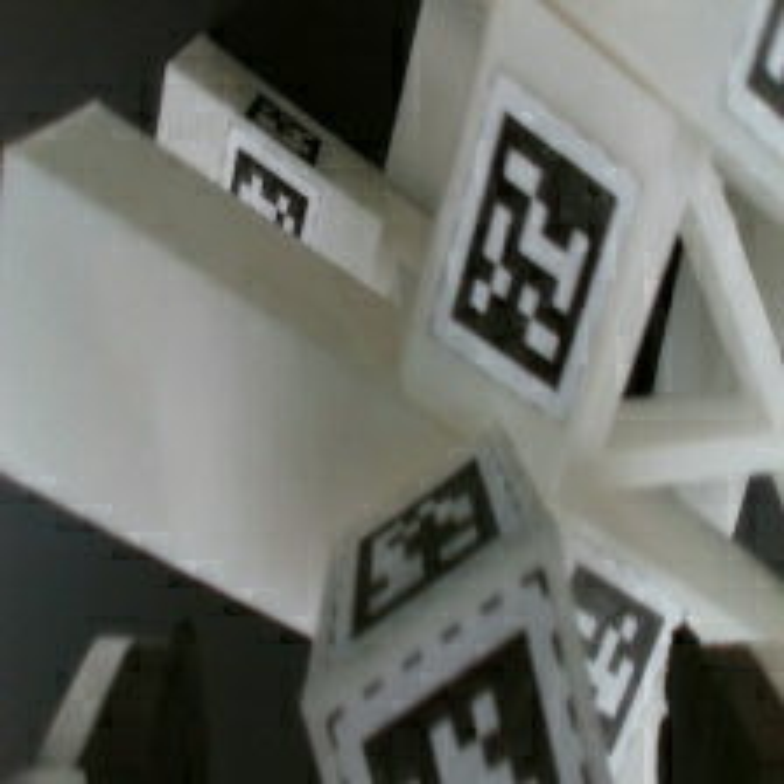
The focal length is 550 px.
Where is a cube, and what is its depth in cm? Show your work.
Position in the image: (446, 649)
Edge pixels: (314, 659), (567, 604)
Apparent span = √((567 - 314)² + (659 - 604)²) = 259 px
True span ≈ 3.3 cm
Distance from the camera = focal length × true span / apparent span = 550 × 3.3 / 259 = 7.0 cm
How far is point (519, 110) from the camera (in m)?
0.092
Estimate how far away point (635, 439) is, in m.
0.117
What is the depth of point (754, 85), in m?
0.091
